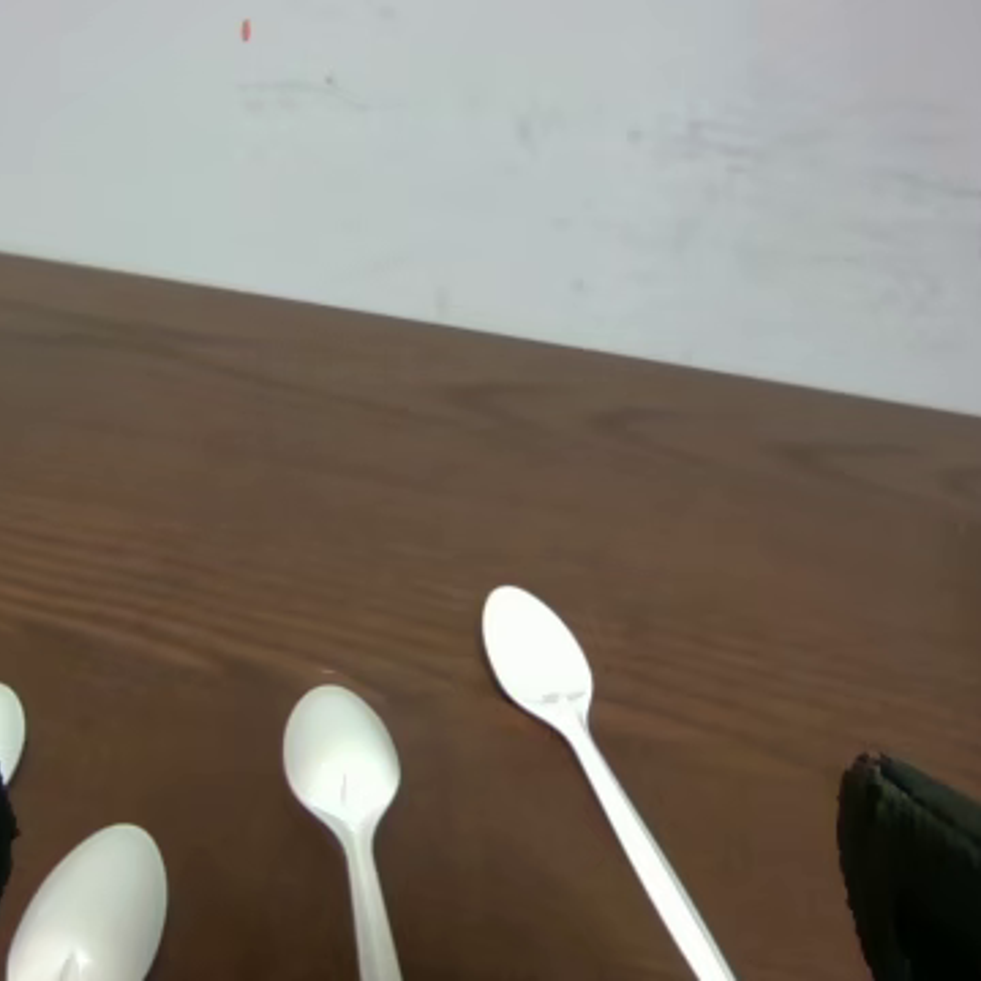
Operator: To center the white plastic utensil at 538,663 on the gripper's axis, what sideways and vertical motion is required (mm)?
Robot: You'd move 46 millimeters right and 131 millimeters down.
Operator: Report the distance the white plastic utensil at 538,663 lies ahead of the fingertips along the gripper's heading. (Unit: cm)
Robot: 20 centimeters more.
